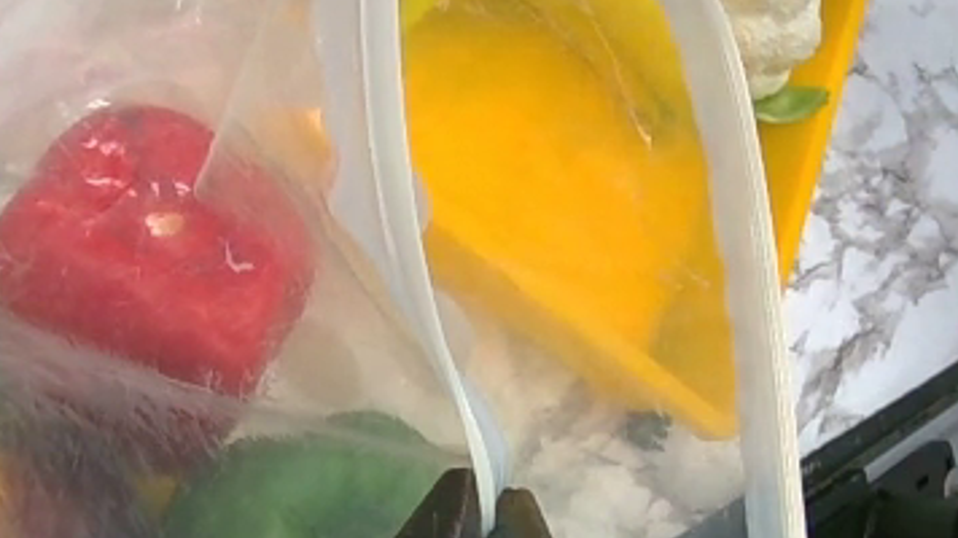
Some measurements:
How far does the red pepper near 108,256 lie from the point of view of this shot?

roughly 0.231 m

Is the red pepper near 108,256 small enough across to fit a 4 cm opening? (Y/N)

N

